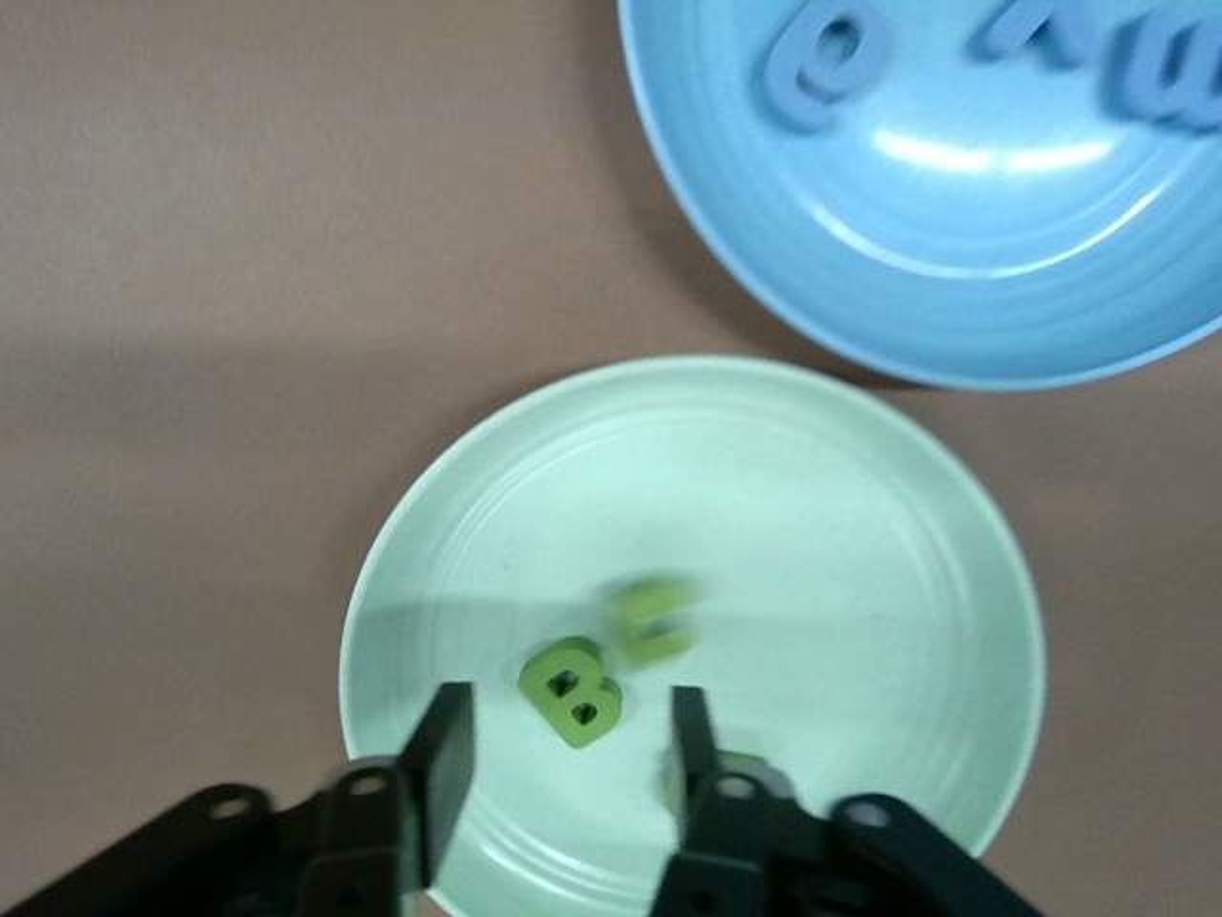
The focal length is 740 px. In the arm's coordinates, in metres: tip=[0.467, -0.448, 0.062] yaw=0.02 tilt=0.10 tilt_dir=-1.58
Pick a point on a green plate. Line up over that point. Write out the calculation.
Green plate: at (867, 654)
Where the gripper would land: (583, 630)
Error right in the image ≈ 0.087 m
Error up in the image ≈ -0.009 m
Image right, in the arm's axes = (cos(yaw), sin(yaw)) = (cos(0.02), sin(0.02)) = (1.000, 0.020)
Image up, in the arm's axes = (-sin(yaw), cos(yaw)) = (-0.020, 1.000)
Move = error right * image right + error up * image up = 0.087 * (1.000, 0.020) + (-0.009) * (-0.020, 1.000) = (0.087, -0.007) m
Target = tip + move = (0.467, -0.448) + (0.087, -0.007) = (0.554, -0.455) m
Distance to move = sqrt(0.087^2 + (-0.007)^2) = 0.087 m
Lined up before moving (within 0.02 m)? 0.087 >= 0.02, so no
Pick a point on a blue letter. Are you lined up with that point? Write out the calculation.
Blue letter: at (808, 71)
Where the gripper would land: (583, 630)
Error right in the image ≈ 0.063 m
Error up in the image ≈ 0.155 m
Image right, in the arm's axes = (cos(yaw), sin(yaw)) = (cos(0.02), sin(0.02)) = (1.000, 0.020)
Image up, in the arm's axes = (-sin(yaw), cos(yaw)) = (-0.020, 1.000)
Move = error right * image right + error up * image up = 0.063 * (1.000, 0.020) + 0.155 * (-0.020, 1.000) = (0.060, 0.156) m
Target = tip + move = (0.467, -0.448) + (0.060, 0.156) = (0.527, -0.292) m
Distance to move = sqrt(0.060^2 + 0.156^2) = 0.167 m
Lined up (within 0.02 m)? 0.167 >= 0.02, so no
